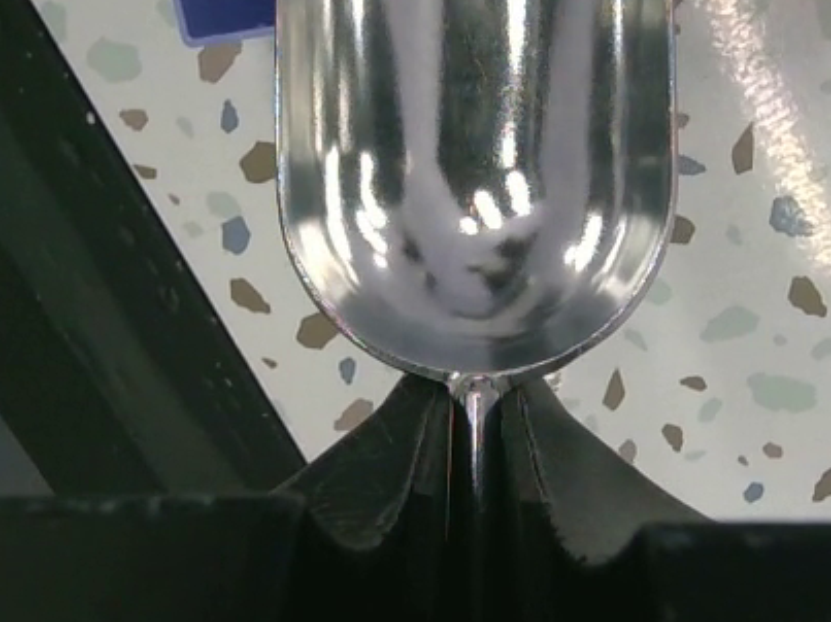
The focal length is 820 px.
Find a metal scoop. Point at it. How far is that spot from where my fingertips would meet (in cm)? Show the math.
Where the fingertips would meet: pixel (476, 359), depth ≈ 14.9 cm
Metal scoop: pixel (475, 42), depth ≈ 11.1 cm
Forward = object depth - fingertip depth = 11.1 - 14.9 = -3.8 cm
Right of the fingertips ≈ 0.0 cm
Down from the fingertips ≈ -4.8 cm
Straight-line distance = √(forward² + right² + down²) = √((-3.8)² + 0.0² + (-4.8)²) = 6.1 cm
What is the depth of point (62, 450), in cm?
35.0
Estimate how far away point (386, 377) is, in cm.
33.1
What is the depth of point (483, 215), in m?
0.112
